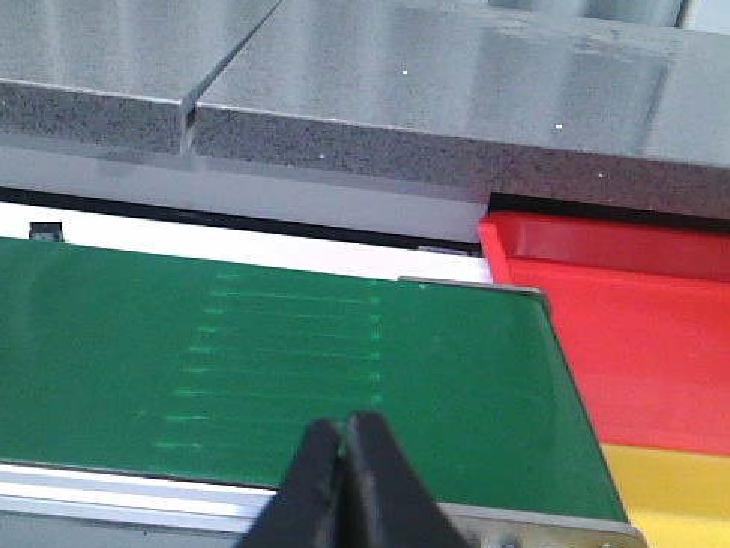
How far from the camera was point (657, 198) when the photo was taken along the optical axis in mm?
525

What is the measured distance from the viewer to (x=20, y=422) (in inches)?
10.10

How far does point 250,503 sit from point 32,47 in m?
0.47

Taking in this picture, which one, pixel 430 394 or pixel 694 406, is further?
pixel 694 406

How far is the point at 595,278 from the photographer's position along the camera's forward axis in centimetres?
54.9

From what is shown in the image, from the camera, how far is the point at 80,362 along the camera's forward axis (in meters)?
0.29

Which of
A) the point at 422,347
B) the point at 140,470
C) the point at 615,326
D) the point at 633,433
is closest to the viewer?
the point at 140,470

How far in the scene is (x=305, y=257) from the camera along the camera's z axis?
1.739 ft

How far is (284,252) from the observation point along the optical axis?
0.53 meters

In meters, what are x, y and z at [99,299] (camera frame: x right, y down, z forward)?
(-0.119, 0.011, 0.329)

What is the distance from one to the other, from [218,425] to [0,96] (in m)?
0.35

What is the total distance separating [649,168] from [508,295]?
0.666 feet

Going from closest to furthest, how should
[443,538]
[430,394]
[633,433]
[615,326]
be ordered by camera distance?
[443,538] < [430,394] < [633,433] < [615,326]

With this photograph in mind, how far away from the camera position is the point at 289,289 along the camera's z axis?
35.6cm

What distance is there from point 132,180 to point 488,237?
10.48 inches

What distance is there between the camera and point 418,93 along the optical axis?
59.0 cm

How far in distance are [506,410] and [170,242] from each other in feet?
1.02

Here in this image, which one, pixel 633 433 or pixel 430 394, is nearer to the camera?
pixel 430 394

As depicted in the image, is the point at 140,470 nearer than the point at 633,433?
Yes

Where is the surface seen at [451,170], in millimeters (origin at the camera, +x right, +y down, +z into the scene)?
(60, -73, 521)

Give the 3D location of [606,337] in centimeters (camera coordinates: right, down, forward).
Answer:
(15.4, 4.0, 48.0)

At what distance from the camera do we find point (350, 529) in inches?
3.62

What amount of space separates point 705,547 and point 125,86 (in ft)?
1.46
